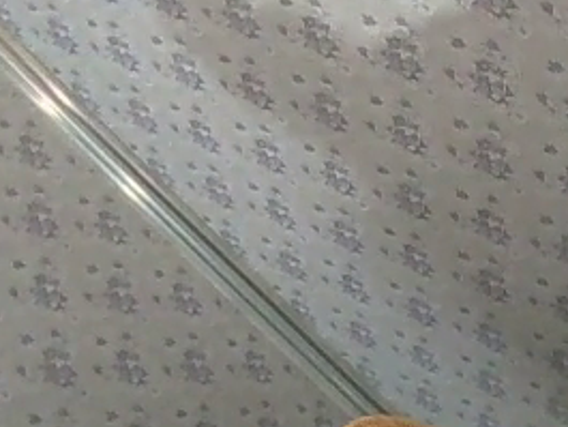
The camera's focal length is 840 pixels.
**Question:** So how much further back is the spot at (61, 314) than the spot at (509, 131), then?
**Answer:** Around 20.9 cm, I think.

**Question:** Is the spot at (541, 367) nearer to the point the photo was taken from than the spot at (423, 20)? Answer yes or no.
**Answer:** no

**Question:** So how far is the spot at (217, 389) from the spot at (551, 355)?
**Answer:** Roughly 40.5 cm.

